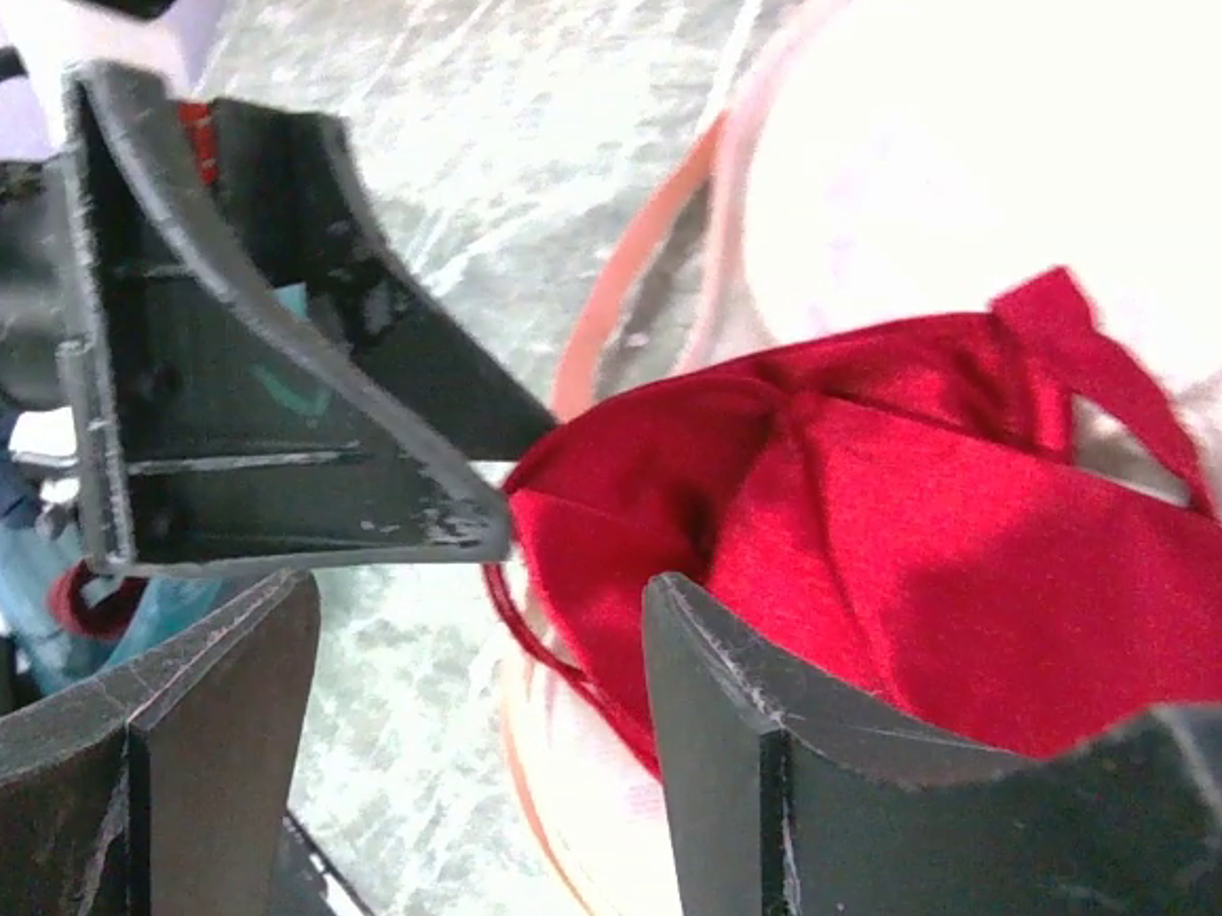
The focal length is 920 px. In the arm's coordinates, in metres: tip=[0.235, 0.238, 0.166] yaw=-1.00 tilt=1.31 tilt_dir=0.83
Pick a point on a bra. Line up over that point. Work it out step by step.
Bra: pixel (955, 564)
Going straight down, the gripper lands at: (879, 674)
Offset right in the picture ≈ 0.038 m
Offset up in the picture ≈ 0.017 m
Picture right, in the arm's axes = (cos(yaw), sin(yaw)) = (cos(-1.00), sin(-1.00)) = (0.540, -0.841)
Picture up, in the arm's axes = (-sin(yaw), cos(yaw)) = (0.841, 0.540)
Move = offset right × picture right + offset up × picture up = 0.038 × (0.540, -0.841) + 0.017 × (0.841, 0.540) = (0.035, -0.023) m
New position = tip + move = (0.235, 0.238) + (0.035, -0.023) = (0.270, 0.215) m
Length of the move = √(0.035² + (-0.023)²) = 0.042 m
Lined up before the move (within 0.02 m)? 0.042 ≥ 0.02, so no
